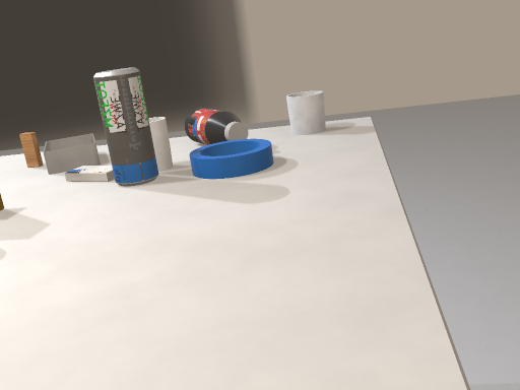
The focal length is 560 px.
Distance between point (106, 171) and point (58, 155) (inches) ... 5 inches
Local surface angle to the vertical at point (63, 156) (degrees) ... 0 degrees
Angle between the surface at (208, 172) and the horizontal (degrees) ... 90 degrees
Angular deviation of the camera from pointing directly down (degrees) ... 73 degrees
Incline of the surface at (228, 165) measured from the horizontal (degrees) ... 90 degrees
